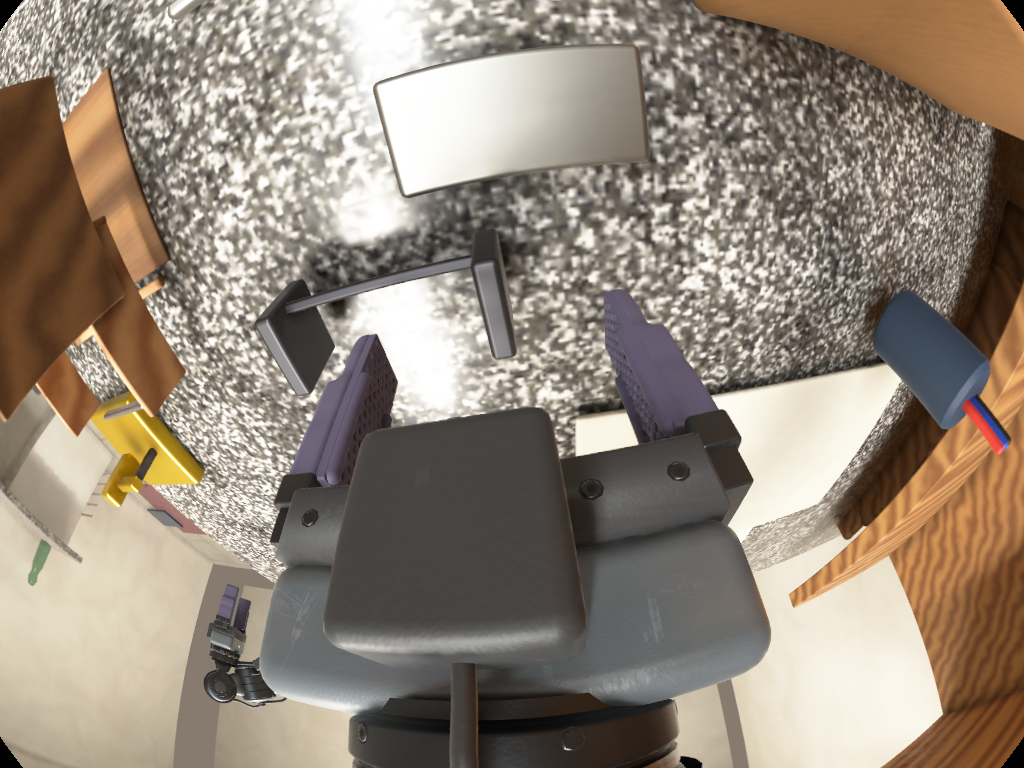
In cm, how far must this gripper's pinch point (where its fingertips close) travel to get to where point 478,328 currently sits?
7.7

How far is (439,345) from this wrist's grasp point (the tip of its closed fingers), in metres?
0.090

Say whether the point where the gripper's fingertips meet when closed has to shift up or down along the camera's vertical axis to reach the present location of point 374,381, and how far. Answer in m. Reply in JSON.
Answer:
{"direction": "down", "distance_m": 0.018}

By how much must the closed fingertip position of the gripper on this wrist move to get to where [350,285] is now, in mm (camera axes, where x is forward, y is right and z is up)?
(3, -67, 26)

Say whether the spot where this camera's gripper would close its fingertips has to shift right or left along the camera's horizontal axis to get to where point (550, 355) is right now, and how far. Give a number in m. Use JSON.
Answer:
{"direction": "right", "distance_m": 0.034}

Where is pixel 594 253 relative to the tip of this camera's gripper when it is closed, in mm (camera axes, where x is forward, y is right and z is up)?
(45, 55, 55)

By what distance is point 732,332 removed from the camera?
0.242 meters

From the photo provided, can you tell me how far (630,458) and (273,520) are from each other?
1.571ft

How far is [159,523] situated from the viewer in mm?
2183

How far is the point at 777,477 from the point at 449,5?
1.702 feet

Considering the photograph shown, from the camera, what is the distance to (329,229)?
0.181m

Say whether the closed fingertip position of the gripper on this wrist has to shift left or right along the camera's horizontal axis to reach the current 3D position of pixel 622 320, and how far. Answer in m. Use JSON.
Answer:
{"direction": "right", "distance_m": 0.047}

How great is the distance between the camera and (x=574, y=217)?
188 mm

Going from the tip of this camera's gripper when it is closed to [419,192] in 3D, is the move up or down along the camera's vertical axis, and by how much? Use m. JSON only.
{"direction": "up", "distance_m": 0.069}

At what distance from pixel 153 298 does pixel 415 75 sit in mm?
251

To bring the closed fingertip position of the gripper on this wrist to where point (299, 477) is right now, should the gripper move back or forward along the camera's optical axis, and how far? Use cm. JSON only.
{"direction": "back", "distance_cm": 6.5}

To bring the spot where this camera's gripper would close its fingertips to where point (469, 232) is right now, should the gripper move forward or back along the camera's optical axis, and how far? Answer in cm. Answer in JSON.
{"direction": "forward", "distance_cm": 3.4}

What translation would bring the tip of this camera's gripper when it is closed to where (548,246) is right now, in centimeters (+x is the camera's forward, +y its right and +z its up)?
(4.2, 2.8, 5.7)

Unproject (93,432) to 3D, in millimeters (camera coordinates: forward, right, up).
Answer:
(1444, -2992, -347)

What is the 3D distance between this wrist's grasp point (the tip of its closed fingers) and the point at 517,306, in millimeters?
72
